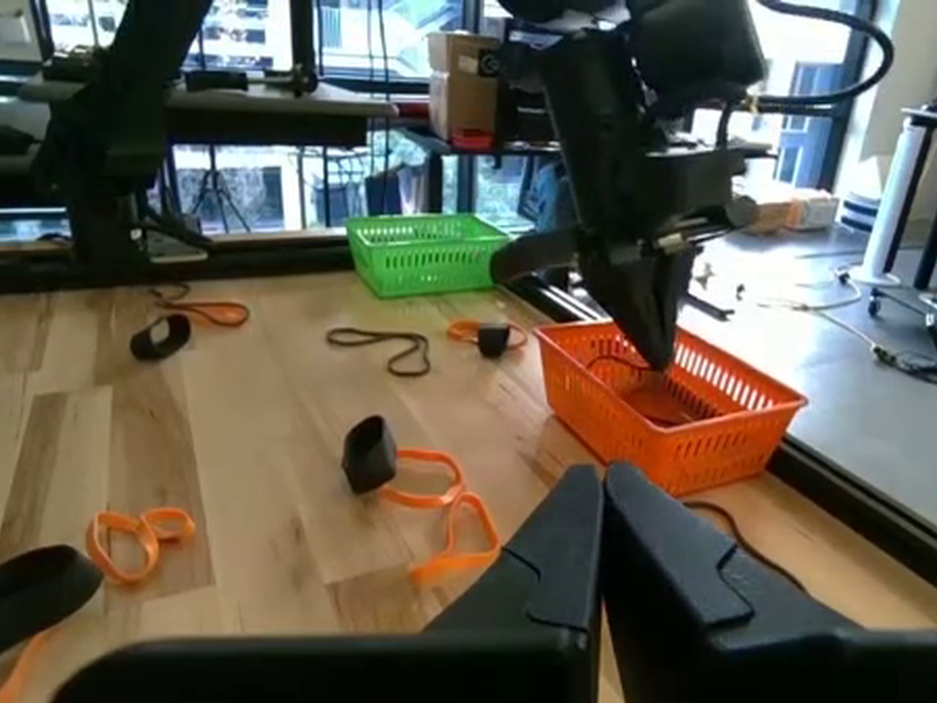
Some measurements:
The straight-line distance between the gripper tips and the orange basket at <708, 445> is 278mm.
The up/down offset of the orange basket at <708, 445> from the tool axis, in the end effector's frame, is 112mm down.
